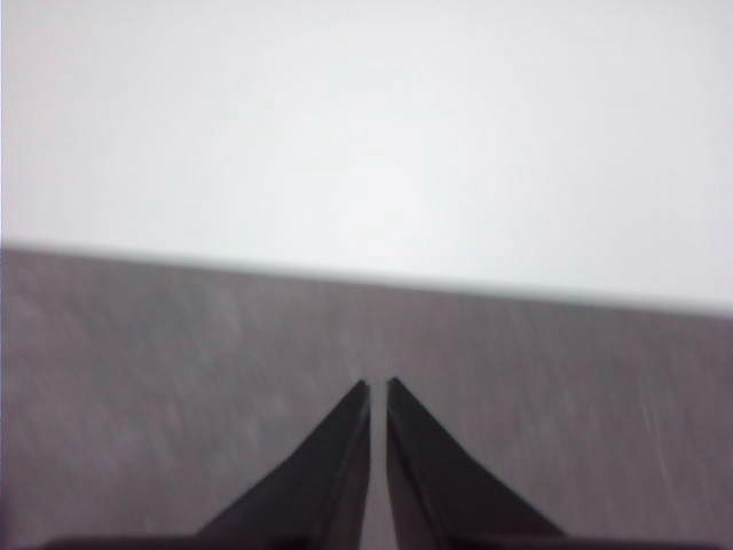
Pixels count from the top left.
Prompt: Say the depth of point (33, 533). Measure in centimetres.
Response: ~33 centimetres.

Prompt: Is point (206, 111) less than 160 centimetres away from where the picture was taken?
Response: Yep.

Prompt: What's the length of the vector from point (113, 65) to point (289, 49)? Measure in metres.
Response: ~0.24 metres.

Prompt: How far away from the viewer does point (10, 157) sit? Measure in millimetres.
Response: ~761 millimetres.

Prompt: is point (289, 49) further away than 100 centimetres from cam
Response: Nope.

